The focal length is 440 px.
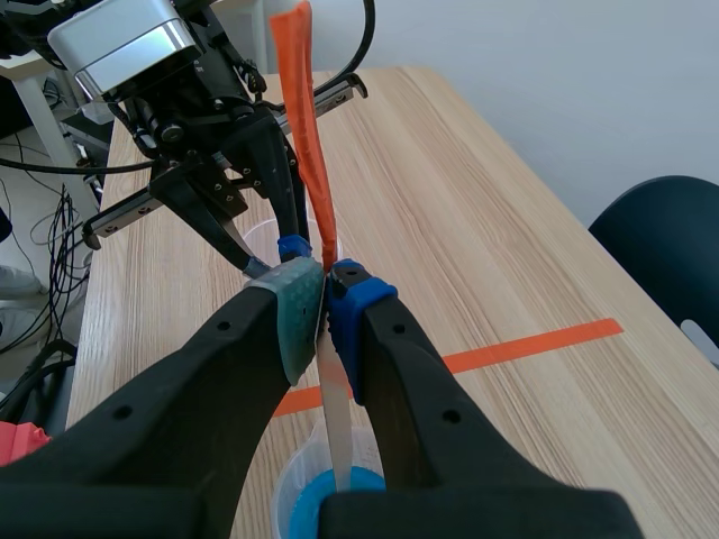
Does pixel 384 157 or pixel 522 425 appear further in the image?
pixel 384 157

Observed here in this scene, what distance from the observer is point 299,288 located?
0.111 metres

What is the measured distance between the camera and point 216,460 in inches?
3.12

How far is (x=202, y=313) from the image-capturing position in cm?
44.4

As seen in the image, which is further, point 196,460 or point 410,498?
point 196,460

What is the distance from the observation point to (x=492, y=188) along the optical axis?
0.615 meters

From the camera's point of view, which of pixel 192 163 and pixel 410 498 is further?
pixel 192 163

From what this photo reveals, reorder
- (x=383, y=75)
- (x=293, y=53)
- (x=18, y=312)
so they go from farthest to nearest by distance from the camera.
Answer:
(x=18, y=312) → (x=383, y=75) → (x=293, y=53)

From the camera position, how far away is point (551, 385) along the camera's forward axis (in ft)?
1.347

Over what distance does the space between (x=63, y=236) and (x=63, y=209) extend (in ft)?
0.271

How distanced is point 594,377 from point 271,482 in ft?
1.014

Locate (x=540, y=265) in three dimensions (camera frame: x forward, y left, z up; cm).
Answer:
(51.7, -20.5, 0.2)

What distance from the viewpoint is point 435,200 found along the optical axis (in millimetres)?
590

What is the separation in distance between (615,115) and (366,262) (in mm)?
714

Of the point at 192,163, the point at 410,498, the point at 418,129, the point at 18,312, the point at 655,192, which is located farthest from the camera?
the point at 18,312

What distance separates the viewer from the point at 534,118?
990mm

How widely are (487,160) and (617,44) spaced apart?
1.371 ft

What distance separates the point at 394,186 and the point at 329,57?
638 millimetres

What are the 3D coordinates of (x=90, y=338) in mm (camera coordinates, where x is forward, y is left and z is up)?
(417, 265, -69)

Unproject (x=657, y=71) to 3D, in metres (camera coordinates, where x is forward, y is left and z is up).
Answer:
(0.805, -0.541, 0.364)

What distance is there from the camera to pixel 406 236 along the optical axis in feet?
1.769

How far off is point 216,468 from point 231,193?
0.175 meters

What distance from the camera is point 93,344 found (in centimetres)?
41.4
